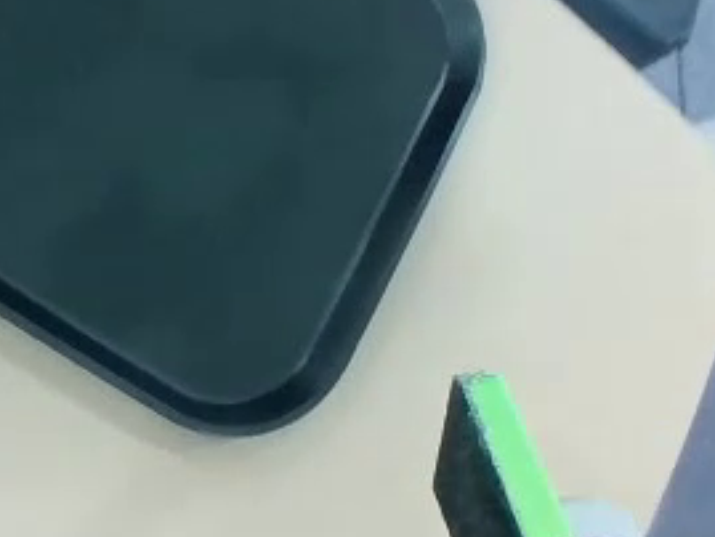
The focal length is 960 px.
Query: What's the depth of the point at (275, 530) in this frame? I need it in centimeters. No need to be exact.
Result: Approximately 42 cm.
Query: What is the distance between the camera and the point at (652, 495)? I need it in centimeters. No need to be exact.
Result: Approximately 53 cm.
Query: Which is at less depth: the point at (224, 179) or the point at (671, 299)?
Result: The point at (224, 179).
